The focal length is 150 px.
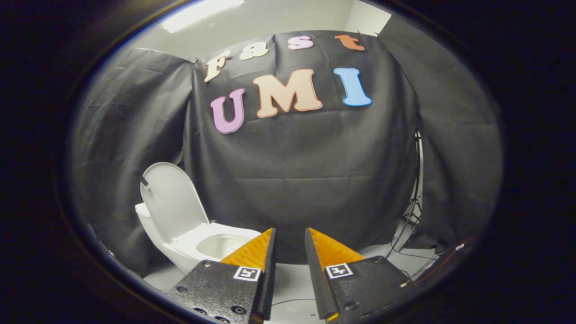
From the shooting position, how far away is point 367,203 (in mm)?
687

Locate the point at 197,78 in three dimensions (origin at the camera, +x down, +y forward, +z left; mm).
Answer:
(-936, 884, 889)

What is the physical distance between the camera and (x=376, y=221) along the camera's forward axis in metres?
0.70

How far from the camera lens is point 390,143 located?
63.9 centimetres

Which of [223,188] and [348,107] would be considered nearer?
[348,107]

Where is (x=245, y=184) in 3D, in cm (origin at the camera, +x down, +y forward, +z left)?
(13.1, 82.9, 27.6)

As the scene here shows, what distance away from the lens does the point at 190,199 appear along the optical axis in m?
0.66

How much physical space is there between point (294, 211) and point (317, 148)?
40.7 centimetres

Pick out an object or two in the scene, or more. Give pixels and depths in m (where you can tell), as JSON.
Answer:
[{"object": "toilet lid", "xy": [173, 200], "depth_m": 0.538}, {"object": "white toilet", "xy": [180, 245]}, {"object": "thin cable", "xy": [401, 238]}, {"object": "pale floor", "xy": [292, 275]}]

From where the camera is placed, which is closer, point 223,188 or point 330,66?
point 330,66

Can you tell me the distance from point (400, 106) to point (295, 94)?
63.1cm

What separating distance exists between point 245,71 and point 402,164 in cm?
120.2

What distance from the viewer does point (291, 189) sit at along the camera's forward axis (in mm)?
759

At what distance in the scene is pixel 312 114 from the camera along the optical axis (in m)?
0.71

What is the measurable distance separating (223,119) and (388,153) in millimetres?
1019

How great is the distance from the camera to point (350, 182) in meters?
0.69

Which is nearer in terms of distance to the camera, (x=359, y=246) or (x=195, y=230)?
(x=195, y=230)

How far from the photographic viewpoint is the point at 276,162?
30.40 inches
